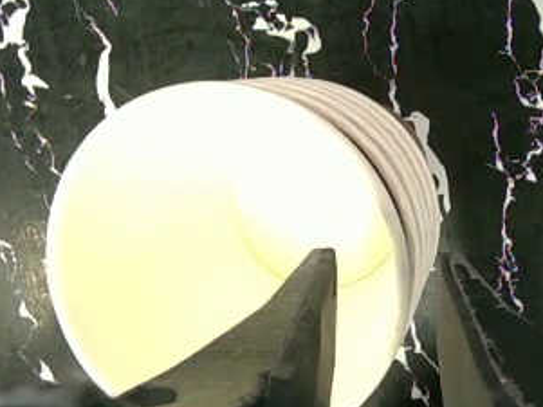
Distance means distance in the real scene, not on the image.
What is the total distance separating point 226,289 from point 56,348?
0.613 feet

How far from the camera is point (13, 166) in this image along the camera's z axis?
365 mm

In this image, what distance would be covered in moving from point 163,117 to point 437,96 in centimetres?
15.5

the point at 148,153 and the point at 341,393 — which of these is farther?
the point at 148,153

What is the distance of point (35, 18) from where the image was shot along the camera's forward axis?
0.345m

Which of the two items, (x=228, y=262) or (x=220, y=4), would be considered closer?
(x=228, y=262)

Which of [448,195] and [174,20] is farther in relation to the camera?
[174,20]

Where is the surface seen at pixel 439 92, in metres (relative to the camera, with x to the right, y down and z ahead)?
(0.071, -0.047, 0.291)

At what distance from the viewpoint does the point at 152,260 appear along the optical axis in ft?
0.657

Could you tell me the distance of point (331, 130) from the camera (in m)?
0.153

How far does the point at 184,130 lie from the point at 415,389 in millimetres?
193

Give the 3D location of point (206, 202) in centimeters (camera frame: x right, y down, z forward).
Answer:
(-1.9, 0.0, 22.0)

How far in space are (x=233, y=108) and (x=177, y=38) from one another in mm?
168

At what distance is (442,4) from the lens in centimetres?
28.4

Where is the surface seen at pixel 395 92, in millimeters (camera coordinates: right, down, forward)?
(53, -48, 297)

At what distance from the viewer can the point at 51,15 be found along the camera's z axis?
34.2cm

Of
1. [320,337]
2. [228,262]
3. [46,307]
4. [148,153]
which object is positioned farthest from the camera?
[46,307]

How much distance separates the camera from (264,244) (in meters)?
0.237

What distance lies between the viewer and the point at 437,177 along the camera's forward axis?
0.299 meters

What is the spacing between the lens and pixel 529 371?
80 mm

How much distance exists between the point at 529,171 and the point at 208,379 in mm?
234

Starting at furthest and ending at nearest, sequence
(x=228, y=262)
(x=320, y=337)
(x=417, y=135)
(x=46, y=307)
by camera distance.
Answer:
(x=46, y=307) → (x=417, y=135) → (x=228, y=262) → (x=320, y=337)

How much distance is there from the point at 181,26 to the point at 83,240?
6.52 inches
